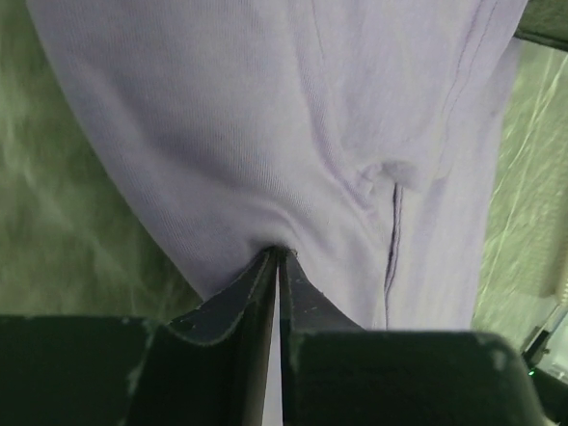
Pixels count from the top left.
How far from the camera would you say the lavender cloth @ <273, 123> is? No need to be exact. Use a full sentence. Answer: The camera is separated from the lavender cloth @ <273, 123> by 0.13 meters.
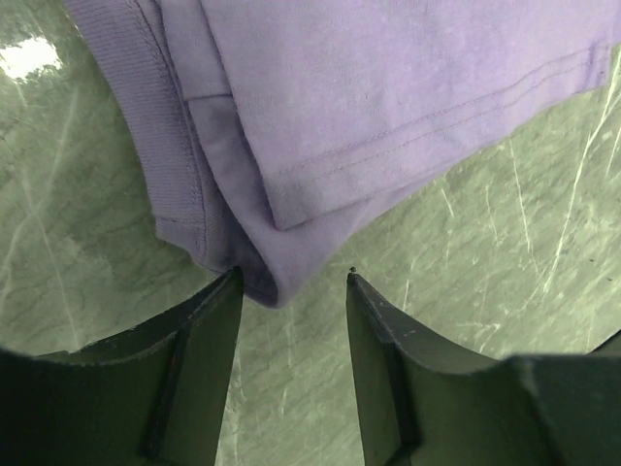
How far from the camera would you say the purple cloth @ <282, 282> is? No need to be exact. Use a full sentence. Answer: The camera is separated from the purple cloth @ <282, 282> by 0.14 meters.
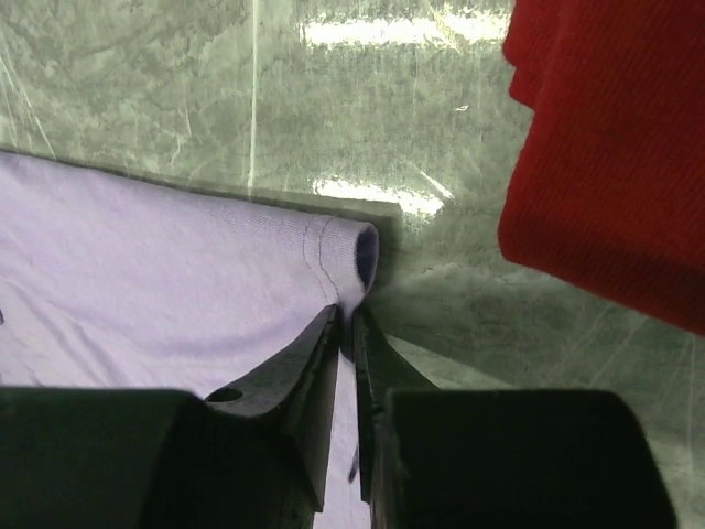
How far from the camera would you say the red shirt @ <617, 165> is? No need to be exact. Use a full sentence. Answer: The camera is separated from the red shirt @ <617, 165> by 0.05 meters.
